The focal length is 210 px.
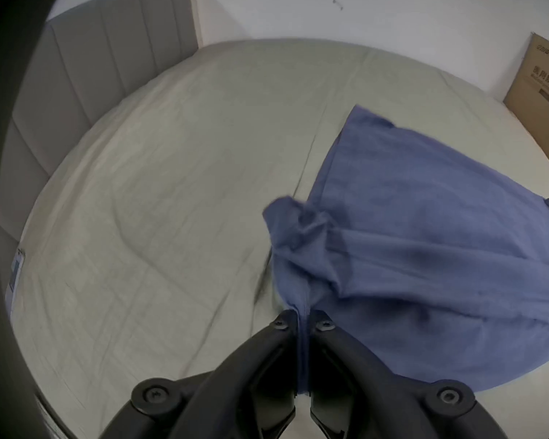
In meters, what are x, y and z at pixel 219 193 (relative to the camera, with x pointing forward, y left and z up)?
(0.202, 0.055, 0.025)

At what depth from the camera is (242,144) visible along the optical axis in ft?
0.781

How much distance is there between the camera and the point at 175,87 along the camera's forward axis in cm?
38.5

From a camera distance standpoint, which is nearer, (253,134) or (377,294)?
(377,294)

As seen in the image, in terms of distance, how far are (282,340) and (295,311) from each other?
0.089ft

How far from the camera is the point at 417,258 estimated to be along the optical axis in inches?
5.50

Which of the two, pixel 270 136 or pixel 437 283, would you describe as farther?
pixel 270 136

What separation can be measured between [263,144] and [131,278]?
202 millimetres

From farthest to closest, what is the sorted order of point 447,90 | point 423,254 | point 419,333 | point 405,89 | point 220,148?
point 447,90 → point 405,89 → point 220,148 → point 423,254 → point 419,333

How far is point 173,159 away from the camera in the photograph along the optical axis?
0.780 ft

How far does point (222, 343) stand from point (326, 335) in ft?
0.304

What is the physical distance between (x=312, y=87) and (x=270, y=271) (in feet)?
1.062

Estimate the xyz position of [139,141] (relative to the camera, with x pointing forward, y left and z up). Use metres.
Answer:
(0.275, 0.222, 0.124)

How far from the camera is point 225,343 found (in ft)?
0.431

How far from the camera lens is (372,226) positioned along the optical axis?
162 millimetres

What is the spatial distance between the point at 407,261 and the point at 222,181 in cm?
19.0

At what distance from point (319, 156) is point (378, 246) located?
0.120 metres

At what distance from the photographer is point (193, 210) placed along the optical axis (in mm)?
193

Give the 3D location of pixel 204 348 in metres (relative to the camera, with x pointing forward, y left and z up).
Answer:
(0.130, 0.055, -0.095)

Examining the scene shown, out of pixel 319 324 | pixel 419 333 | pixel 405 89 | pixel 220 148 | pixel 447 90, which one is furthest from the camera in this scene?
pixel 447 90

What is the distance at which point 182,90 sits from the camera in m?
0.363

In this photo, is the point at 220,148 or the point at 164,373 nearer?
the point at 164,373

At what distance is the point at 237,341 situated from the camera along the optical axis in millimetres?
132
